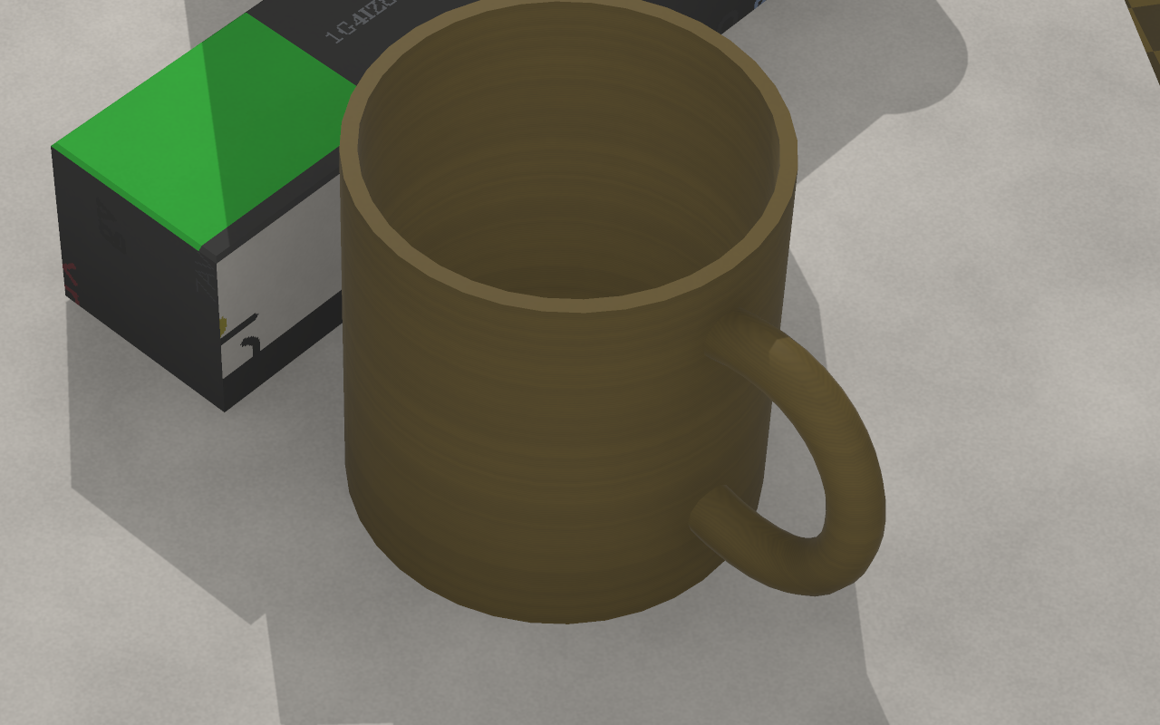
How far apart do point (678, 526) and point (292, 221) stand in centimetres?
9.0

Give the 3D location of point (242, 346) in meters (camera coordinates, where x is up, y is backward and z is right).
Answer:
(0.003, -0.675, -0.061)

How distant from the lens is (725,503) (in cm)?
64.2

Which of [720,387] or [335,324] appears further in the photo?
[335,324]

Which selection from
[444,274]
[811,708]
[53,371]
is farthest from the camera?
[53,371]

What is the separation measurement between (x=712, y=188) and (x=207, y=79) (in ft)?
0.319

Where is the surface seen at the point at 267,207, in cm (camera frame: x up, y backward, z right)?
(2.8, -66.2, -5.6)

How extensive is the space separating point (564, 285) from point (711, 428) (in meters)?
0.076

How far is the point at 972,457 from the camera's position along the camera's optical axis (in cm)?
68.3

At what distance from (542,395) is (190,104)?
10.9cm

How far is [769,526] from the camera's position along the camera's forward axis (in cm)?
63.8

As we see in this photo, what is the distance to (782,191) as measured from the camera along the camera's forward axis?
0.614 m

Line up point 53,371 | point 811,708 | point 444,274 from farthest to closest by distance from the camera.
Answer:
point 53,371 → point 811,708 → point 444,274

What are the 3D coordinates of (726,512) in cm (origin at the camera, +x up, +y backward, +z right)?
(-2.6, -64.1, 2.5)

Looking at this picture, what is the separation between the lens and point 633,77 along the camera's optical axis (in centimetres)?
65.4

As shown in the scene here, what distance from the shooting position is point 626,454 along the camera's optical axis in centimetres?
62.2

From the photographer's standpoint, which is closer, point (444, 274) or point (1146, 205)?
point (444, 274)

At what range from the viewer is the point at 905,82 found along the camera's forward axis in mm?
749

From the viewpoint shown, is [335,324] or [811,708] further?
[335,324]

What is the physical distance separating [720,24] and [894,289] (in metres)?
0.076

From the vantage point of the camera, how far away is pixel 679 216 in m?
0.672

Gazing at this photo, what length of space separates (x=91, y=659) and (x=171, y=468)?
1.77 inches

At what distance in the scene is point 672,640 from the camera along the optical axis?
652 mm
